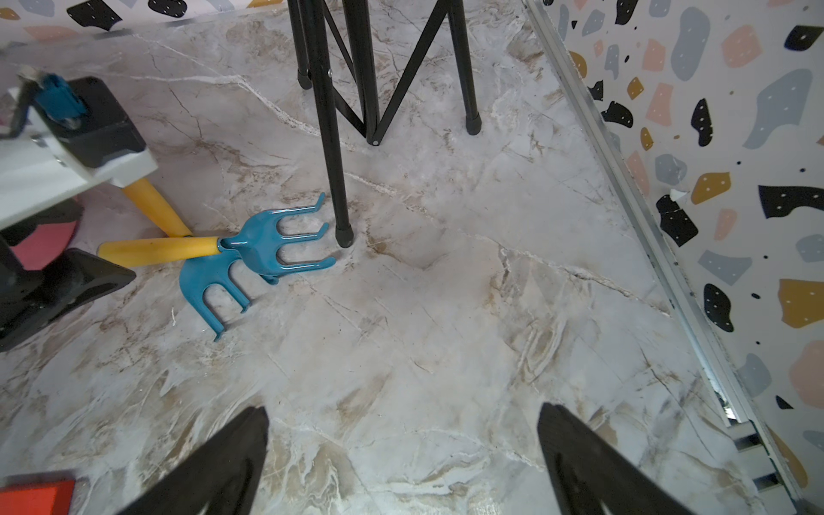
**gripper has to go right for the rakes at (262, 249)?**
No

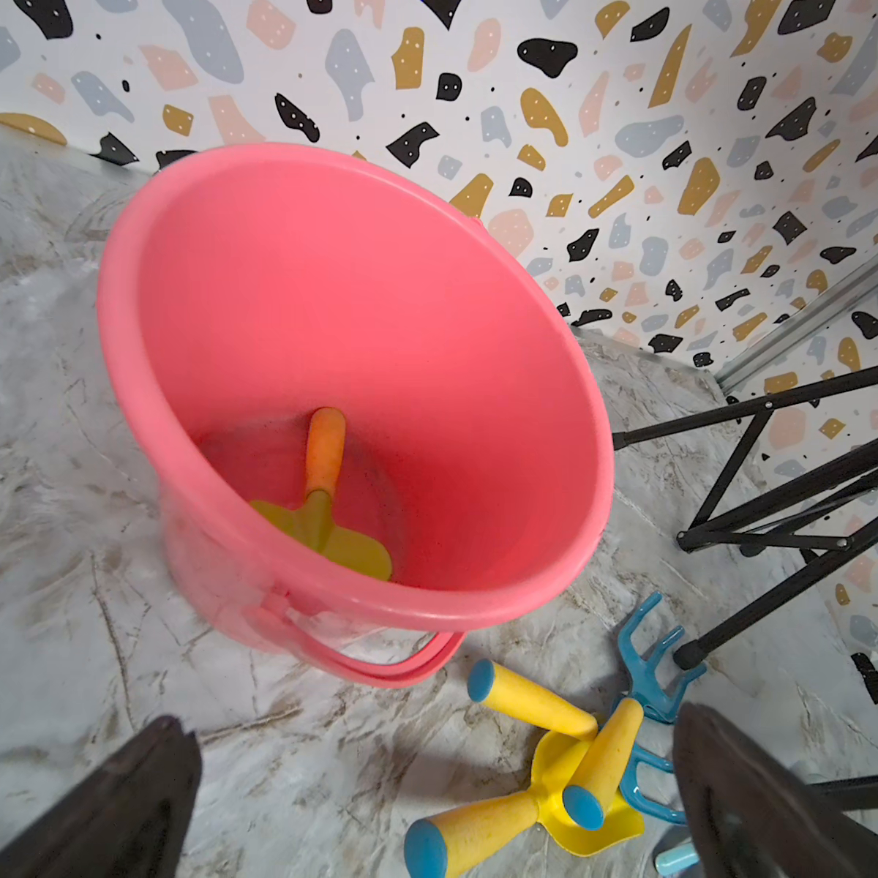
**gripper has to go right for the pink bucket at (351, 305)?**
No

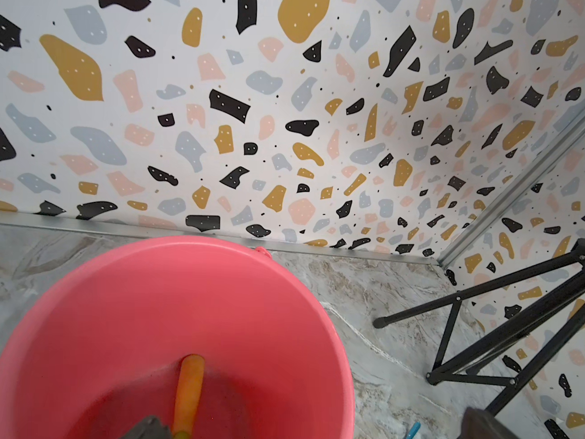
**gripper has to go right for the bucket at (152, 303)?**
No

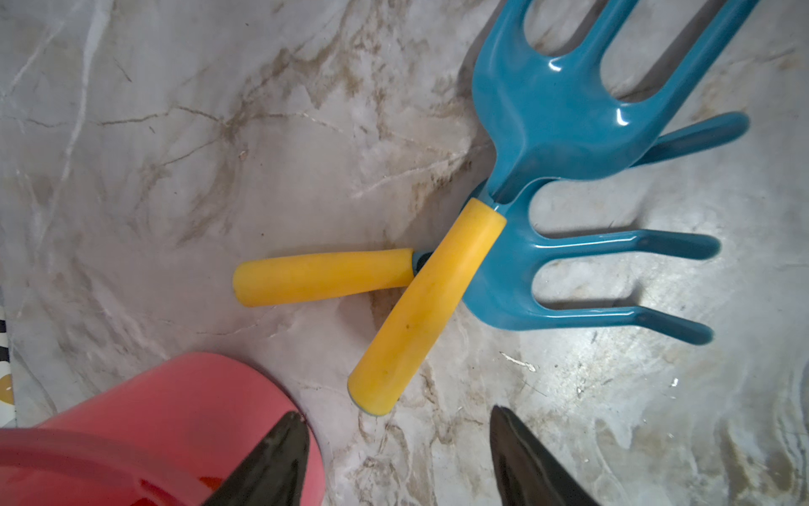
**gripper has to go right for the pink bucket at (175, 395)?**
No

